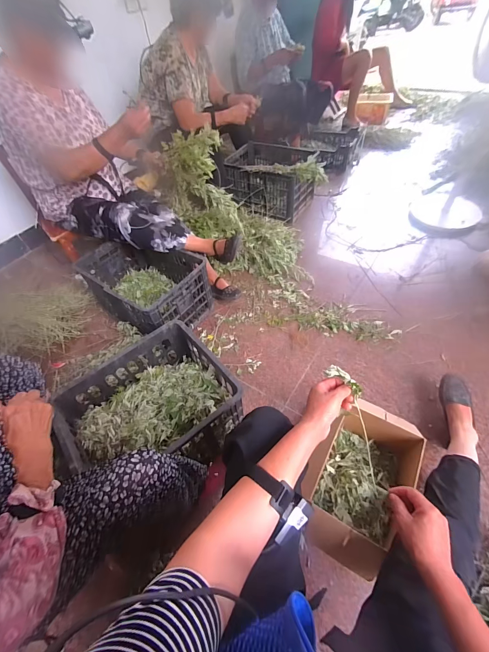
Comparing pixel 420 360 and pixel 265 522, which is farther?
pixel 420 360

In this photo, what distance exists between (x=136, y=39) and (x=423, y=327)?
6.929ft

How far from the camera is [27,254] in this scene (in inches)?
59.84

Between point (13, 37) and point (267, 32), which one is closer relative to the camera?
point (13, 37)

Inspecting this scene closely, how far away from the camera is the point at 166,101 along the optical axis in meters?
1.419

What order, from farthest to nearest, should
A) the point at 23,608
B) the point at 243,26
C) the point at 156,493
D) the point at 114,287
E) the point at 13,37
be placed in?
the point at 243,26 → the point at 114,287 → the point at 13,37 → the point at 156,493 → the point at 23,608

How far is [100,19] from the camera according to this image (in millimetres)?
1535

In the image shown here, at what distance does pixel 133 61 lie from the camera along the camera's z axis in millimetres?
1668

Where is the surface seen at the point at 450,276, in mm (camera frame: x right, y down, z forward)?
(945, -225, 1342)

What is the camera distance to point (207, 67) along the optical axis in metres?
1.500

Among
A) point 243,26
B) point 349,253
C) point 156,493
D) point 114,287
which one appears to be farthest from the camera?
point 243,26

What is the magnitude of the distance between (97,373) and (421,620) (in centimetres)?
83.5

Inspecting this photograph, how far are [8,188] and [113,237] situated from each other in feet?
3.242

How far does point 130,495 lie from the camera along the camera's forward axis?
459 mm

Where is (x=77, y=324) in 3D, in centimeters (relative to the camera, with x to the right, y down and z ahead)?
(-72.4, -0.4, 123.2)

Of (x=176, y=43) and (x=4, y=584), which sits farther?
(x=176, y=43)

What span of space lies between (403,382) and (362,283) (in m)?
0.501

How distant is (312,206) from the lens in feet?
5.636

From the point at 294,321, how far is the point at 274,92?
163.6 cm

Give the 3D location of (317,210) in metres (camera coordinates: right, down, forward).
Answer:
(0.422, -0.670, 1.703)

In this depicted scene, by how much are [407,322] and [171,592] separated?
123.2 cm

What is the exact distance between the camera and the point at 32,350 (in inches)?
44.58

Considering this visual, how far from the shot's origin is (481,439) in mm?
886
